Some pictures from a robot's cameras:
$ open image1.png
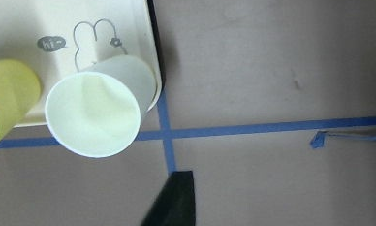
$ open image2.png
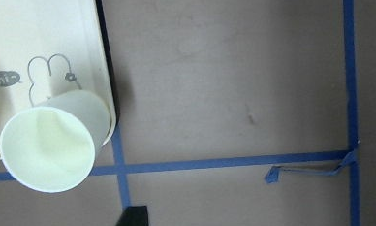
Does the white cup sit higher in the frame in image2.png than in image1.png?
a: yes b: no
b
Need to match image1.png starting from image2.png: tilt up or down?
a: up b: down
b
